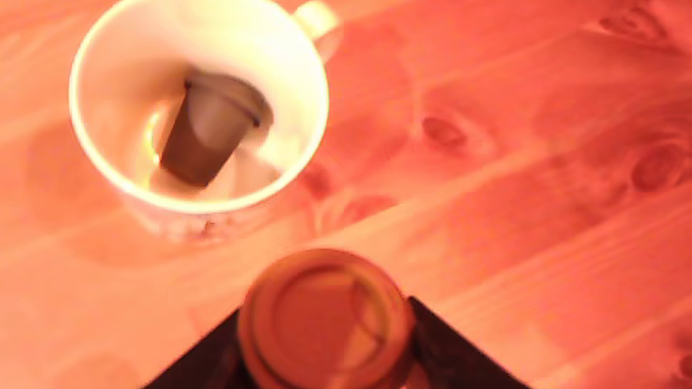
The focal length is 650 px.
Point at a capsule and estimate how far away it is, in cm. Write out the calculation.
Location: (328, 333)
Edge pixels: (252, 374), (404, 298)
Size in pixels = sqrt((404 - 252)^2 + (374 - 298)^2) = 170 px
Physical size: about 2.8 cm
Depth = focal length * physical size / size in pixels = 650 * 2.8 / 170 = 10.7 cm
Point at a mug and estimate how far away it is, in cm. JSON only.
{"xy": [114, 39], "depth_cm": 22.1}
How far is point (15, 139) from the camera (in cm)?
27.8
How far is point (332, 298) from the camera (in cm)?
11.0
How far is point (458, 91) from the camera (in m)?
0.319
